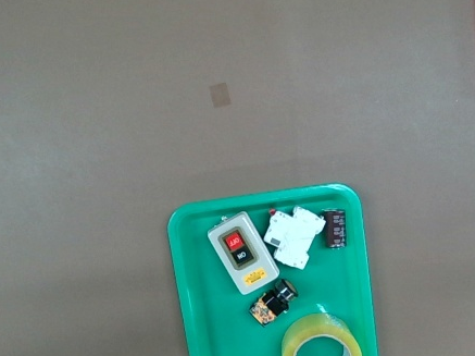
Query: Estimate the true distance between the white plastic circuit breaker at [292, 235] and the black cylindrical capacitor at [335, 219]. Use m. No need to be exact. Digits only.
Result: 0.06
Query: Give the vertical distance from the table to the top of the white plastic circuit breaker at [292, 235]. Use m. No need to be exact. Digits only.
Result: 0.03
